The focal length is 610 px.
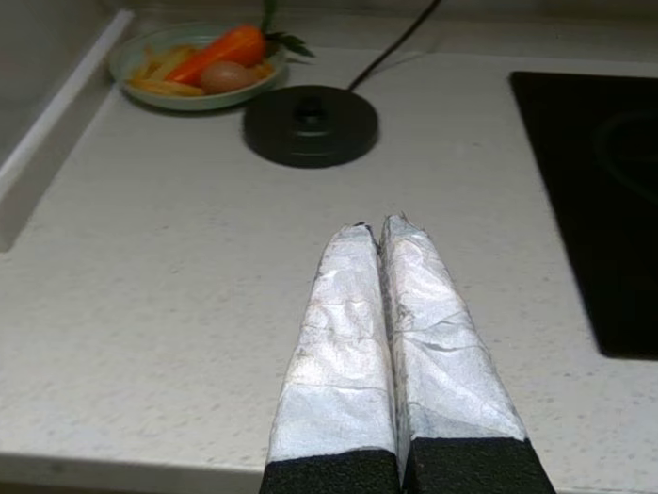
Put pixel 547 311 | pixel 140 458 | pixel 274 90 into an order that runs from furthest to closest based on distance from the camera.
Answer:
pixel 274 90 > pixel 547 311 > pixel 140 458

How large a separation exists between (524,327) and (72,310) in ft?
1.09

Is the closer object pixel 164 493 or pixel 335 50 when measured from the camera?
pixel 164 493

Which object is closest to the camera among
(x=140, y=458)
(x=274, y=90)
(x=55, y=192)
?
(x=140, y=458)

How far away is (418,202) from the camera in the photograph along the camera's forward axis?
1.825 feet

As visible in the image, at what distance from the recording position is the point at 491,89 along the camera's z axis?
71.4 cm

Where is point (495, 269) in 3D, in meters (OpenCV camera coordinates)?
(0.134, 0.018, 0.492)

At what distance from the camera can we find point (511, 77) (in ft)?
2.40

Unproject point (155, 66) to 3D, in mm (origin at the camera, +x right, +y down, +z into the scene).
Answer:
(-201, -209, 721)

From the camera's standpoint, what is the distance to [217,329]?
1.447 ft

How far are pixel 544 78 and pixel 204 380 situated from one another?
0.55 m

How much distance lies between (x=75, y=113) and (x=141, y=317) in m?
0.27

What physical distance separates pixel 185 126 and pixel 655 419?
49.9 cm

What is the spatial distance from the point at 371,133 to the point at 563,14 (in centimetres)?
33.4

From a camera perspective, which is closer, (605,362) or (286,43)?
(605,362)

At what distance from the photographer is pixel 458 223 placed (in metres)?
0.53

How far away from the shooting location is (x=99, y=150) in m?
0.61

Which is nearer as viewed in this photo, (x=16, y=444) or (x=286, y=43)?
(x=16, y=444)

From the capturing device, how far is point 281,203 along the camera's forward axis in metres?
0.55

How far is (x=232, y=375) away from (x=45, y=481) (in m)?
0.14

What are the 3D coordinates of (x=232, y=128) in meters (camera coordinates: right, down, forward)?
(-0.099, -0.122, 0.642)

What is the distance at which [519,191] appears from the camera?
1.871 feet

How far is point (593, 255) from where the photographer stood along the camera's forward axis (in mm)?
501
